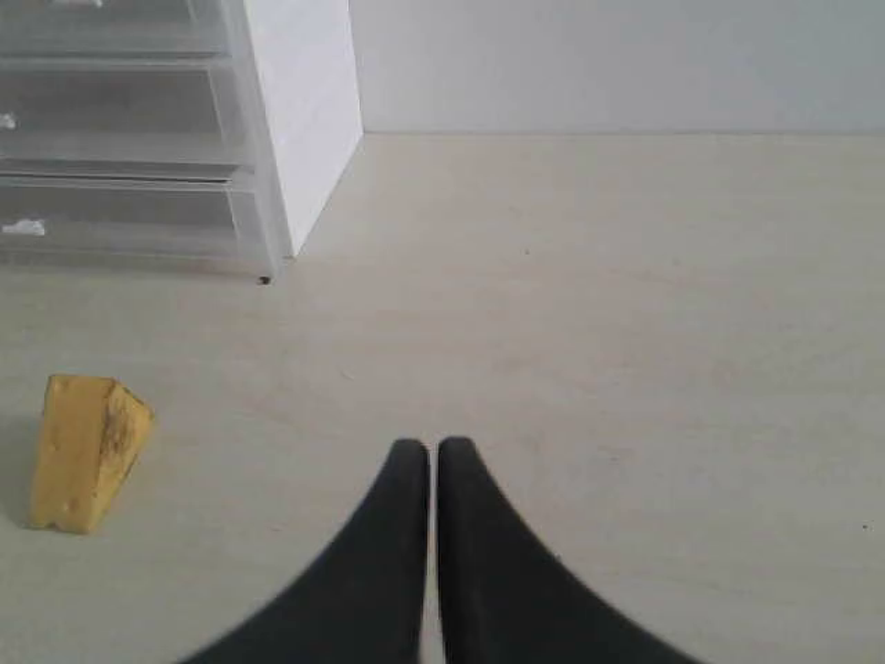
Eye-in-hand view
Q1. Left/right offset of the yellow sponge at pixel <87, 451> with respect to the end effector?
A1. It's 16.1cm left.

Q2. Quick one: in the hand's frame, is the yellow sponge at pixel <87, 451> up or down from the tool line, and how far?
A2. It's 10.4cm down.

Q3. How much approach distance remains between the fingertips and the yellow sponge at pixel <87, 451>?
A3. Around 17.5cm to go.

